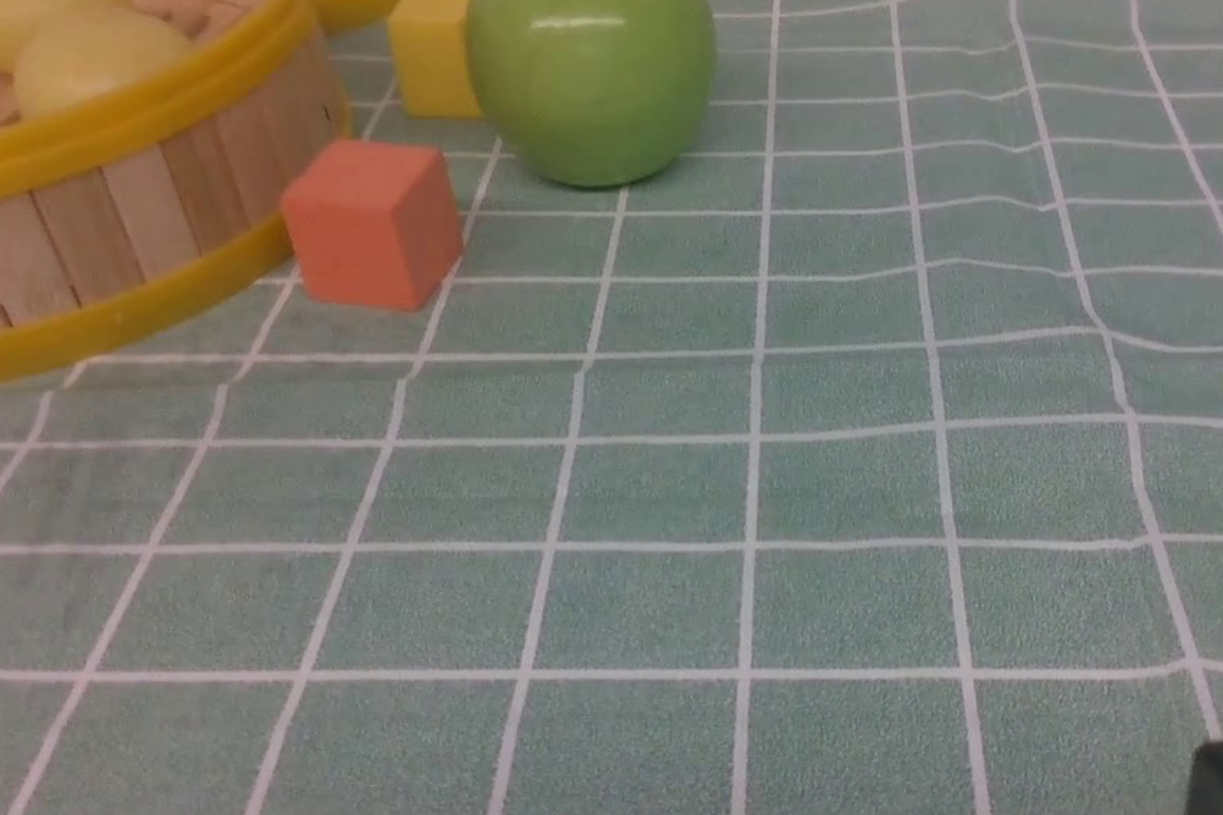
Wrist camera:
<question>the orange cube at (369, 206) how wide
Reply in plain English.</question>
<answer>It's about 5 cm across.</answer>
